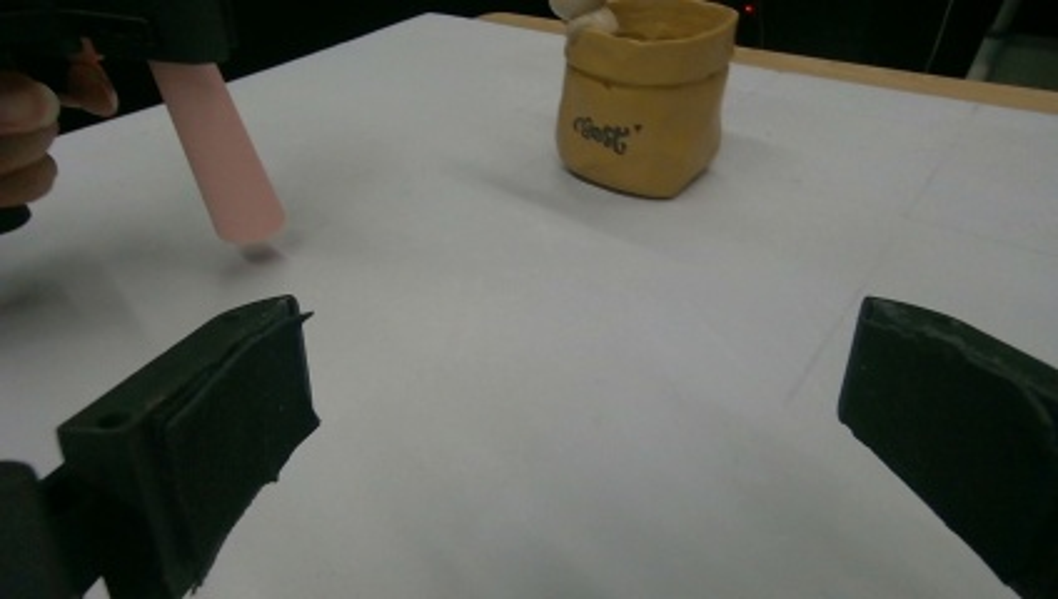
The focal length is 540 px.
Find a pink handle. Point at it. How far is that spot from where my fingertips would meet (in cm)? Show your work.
Where the fingertips would meet: at (571, 330), depth ≈ 11.2 cm
Pink handle: at (215, 150), depth ≈ 21.2 cm
Forward = object depth - fingertip depth = 21.2 - 11.2 = 10.0 cm
Right of the fingertips ≈ -13.2 cm
Down from the fingertips ≈ -6.5 cm
Distance = √(forward² + right² + down²) = √(10.0² + (-13.2)² + (-6.5)²) = 17.8 cm
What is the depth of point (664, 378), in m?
0.188
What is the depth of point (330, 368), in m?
0.204
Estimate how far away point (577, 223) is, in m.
0.264
